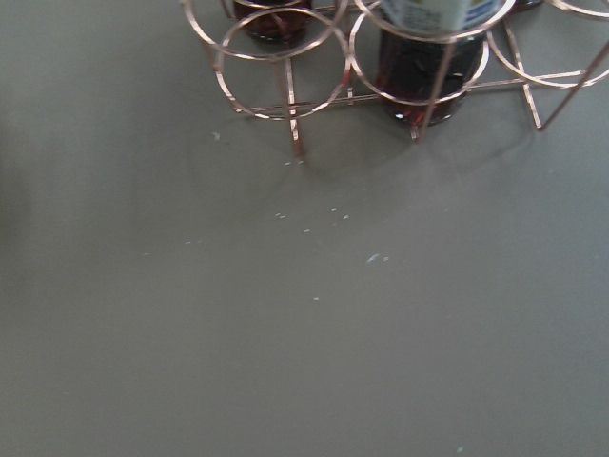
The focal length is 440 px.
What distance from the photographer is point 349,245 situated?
0.316 m

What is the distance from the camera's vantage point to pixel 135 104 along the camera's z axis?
36.2cm

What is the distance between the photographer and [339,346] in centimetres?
29.8

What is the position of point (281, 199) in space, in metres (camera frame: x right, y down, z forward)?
(-0.018, -0.024, 0.329)

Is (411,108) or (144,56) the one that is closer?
(411,108)

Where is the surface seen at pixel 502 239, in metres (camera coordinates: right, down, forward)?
(0.138, 0.006, 0.308)

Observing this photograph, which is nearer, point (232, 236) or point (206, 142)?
point (232, 236)

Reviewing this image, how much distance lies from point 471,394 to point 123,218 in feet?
0.901

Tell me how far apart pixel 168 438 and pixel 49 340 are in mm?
112

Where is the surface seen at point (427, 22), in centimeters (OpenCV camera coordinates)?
(6.1, -10.4, 22.0)

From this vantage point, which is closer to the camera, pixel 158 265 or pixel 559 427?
pixel 559 427

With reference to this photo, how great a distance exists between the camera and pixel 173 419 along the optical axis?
0.964 feet

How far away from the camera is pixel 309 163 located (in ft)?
1.100

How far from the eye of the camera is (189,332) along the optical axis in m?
0.308

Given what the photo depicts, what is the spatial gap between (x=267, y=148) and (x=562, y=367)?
253mm

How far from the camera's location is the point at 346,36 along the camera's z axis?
361mm

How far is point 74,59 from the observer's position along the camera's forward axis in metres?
0.379

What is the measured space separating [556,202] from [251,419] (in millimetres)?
257

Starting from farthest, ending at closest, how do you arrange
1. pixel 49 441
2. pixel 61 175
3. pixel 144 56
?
pixel 144 56 → pixel 61 175 → pixel 49 441

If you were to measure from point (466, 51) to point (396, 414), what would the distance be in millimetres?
224

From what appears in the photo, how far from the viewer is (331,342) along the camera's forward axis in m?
0.299

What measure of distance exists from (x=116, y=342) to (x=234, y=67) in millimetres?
232

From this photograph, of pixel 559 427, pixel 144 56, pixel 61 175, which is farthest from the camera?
pixel 144 56
